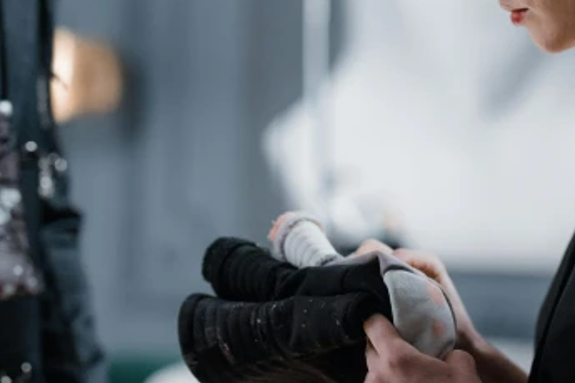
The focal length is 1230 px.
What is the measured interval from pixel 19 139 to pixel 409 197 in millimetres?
1924

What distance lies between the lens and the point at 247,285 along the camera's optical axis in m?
0.94

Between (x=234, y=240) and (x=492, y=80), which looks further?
(x=492, y=80)

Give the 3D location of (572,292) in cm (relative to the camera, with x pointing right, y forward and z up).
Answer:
(19, 83, -7)

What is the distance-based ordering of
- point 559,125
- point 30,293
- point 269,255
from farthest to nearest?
1. point 559,125
2. point 30,293
3. point 269,255

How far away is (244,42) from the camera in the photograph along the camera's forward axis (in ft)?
11.7

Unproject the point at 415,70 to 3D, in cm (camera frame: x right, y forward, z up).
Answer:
(35, 335, 33)

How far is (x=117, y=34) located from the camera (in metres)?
3.56

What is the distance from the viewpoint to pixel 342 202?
3.43 meters

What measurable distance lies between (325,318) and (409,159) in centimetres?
254

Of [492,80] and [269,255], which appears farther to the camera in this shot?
[492,80]

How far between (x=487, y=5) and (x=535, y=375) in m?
2.50

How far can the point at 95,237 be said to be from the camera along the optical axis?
358cm

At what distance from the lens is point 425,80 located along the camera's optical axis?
334 cm

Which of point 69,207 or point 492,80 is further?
point 492,80

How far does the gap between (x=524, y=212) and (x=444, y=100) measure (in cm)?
37

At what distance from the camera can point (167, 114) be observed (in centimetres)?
359

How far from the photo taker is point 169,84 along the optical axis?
358 centimetres

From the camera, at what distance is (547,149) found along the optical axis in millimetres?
3168

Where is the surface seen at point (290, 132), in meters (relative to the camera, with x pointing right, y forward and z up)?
(0.01, 3.54, 0.17)

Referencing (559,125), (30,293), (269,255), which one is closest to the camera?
(269,255)

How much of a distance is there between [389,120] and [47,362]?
6.36ft

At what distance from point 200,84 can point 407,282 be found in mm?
2790
